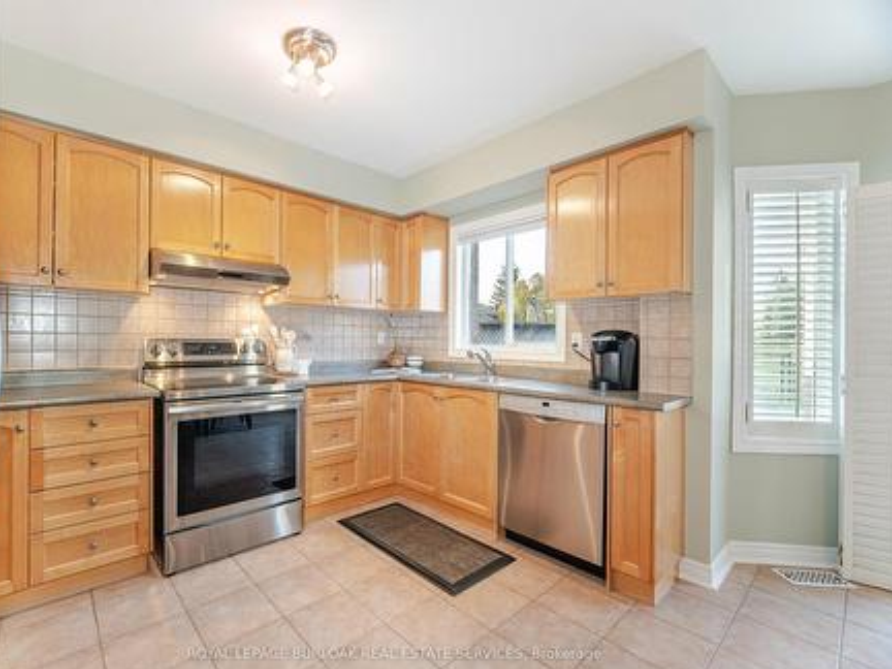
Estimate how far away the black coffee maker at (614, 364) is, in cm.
239.3
